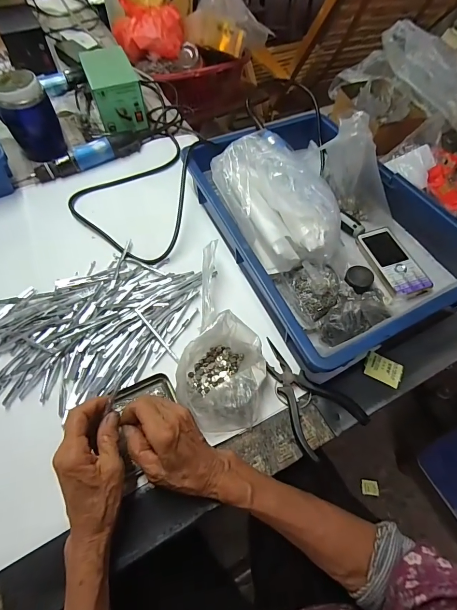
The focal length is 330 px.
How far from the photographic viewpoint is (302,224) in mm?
453

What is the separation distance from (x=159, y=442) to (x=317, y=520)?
17.5cm

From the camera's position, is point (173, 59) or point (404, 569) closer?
point (404, 569)

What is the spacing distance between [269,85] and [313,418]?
159.9 cm

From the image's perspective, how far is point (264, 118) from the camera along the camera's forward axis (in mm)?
1540

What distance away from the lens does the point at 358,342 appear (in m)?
0.375

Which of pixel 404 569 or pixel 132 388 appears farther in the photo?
pixel 132 388

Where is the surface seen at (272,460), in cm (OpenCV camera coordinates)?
(5.0, 17.6, 37.6)

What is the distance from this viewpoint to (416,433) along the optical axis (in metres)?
0.991

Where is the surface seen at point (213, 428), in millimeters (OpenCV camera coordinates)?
(-17, 138, 373)

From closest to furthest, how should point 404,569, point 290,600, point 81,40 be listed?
point 404,569 → point 290,600 → point 81,40

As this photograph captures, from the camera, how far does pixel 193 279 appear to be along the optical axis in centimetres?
51.0

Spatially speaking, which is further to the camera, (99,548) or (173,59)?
(173,59)

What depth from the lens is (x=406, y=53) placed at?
688 mm

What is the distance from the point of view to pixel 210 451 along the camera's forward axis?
1.095 feet

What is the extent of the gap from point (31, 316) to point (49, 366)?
82mm

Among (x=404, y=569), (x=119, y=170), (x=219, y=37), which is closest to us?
(x=404, y=569)

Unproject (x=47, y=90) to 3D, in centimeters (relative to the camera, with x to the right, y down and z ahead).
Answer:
(-41.9, -49.7, 76.8)

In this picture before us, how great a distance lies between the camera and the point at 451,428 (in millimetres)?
939

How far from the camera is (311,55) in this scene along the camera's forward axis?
3.900ft

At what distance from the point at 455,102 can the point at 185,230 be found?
59.4 centimetres

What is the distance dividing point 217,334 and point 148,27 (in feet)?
2.635

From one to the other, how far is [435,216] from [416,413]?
746 mm
